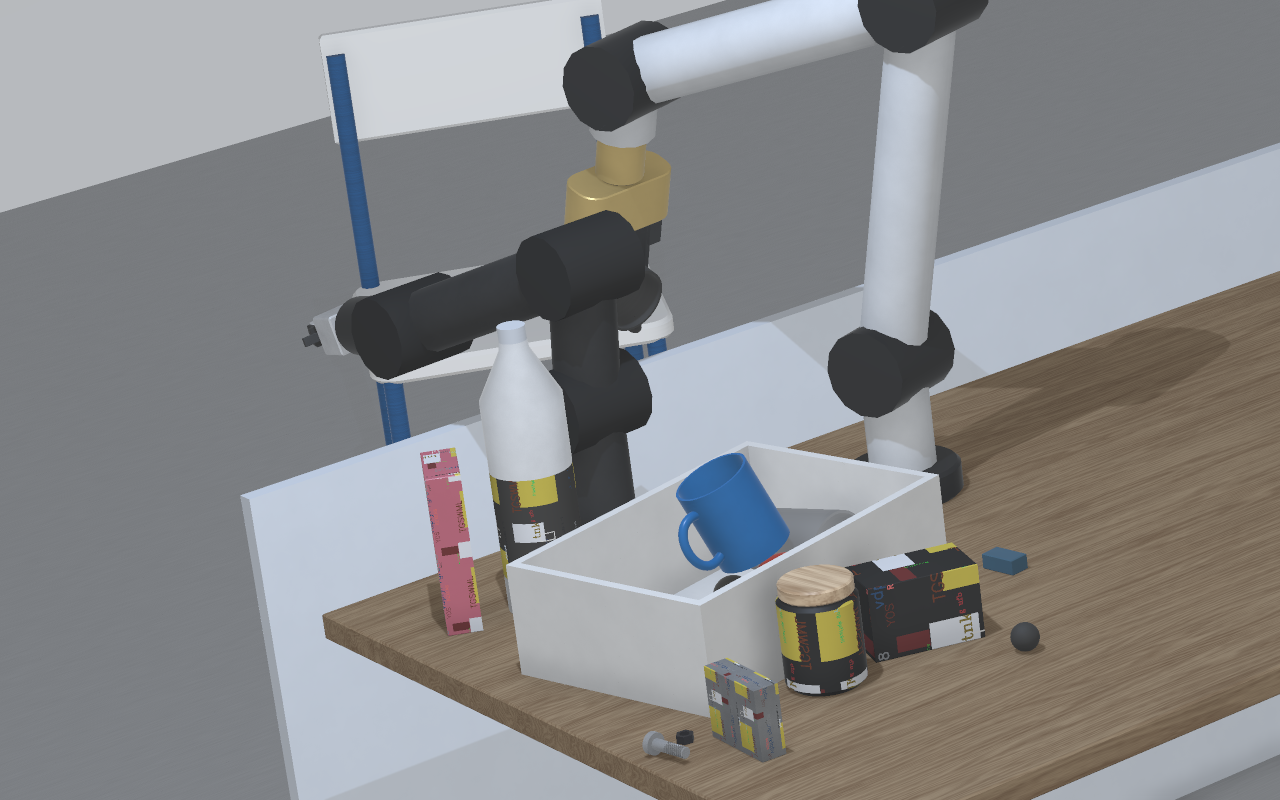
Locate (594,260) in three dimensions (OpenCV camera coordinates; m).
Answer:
(-0.048, -0.146, 4.623)

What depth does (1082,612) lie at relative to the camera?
14.608 ft

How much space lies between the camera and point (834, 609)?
430.0 cm

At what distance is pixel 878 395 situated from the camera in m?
4.748

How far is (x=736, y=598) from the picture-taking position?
14.159 feet

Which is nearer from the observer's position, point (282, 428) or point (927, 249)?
point (927, 249)

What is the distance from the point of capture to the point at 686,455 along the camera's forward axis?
508.2 centimetres

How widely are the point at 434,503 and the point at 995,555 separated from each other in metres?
0.585

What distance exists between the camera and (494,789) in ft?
16.484

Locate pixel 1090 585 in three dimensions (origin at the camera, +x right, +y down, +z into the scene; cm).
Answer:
(46.2, 19.0, 451.8)

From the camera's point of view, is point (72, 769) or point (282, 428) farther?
point (282, 428)

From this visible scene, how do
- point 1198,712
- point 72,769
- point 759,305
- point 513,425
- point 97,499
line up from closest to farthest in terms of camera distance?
1. point 1198,712
2. point 513,425
3. point 72,769
4. point 97,499
5. point 759,305

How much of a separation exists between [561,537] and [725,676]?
34.9cm

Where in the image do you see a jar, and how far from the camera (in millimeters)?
(821, 630), 4303 millimeters

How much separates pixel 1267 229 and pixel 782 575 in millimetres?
1383

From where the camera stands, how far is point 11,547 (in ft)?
23.243

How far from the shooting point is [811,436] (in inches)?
203.96

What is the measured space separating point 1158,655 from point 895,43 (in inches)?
28.05
